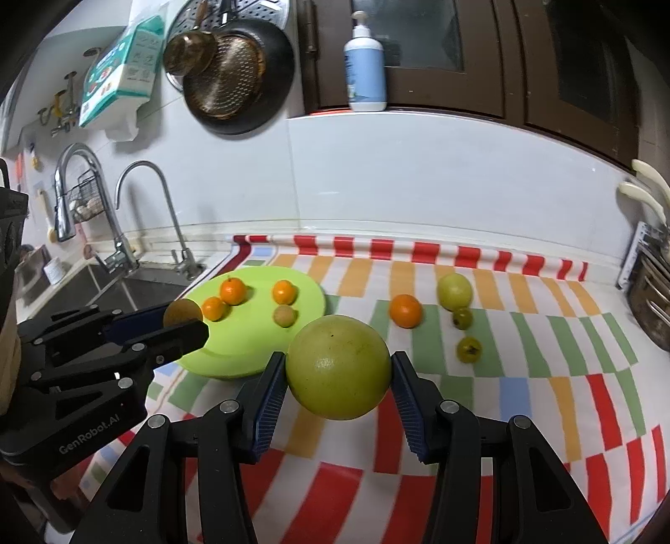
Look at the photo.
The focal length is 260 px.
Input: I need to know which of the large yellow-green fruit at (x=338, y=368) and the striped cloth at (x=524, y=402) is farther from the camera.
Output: the striped cloth
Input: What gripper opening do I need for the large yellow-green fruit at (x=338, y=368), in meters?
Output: 0.046 meters
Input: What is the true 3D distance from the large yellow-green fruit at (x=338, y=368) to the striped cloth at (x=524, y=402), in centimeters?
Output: 23.6 centimeters
